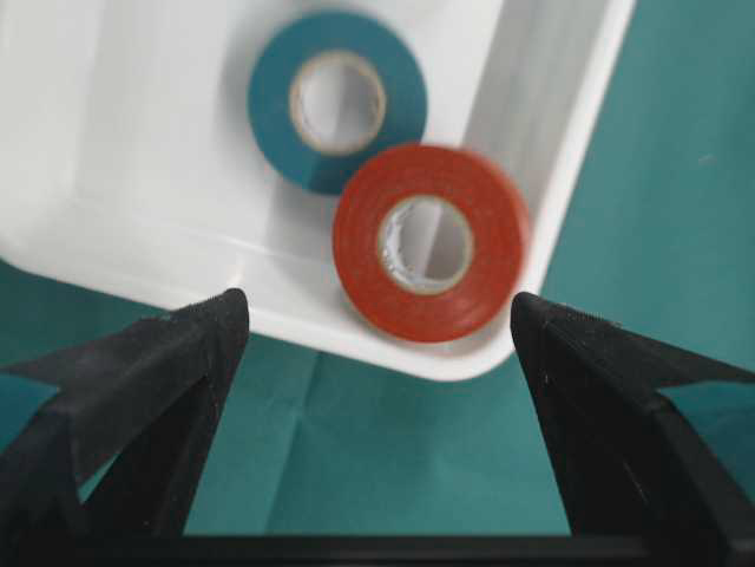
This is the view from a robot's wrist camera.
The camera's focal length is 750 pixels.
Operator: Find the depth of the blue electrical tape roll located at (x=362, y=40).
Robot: 0.286 m.
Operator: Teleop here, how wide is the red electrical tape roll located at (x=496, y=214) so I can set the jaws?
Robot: 0.071 m.
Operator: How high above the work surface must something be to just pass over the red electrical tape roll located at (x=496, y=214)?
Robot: 0.055 m.
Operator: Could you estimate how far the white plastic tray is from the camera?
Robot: 0.319 m.
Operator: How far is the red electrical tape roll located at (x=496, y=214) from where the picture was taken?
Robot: 0.267 m.
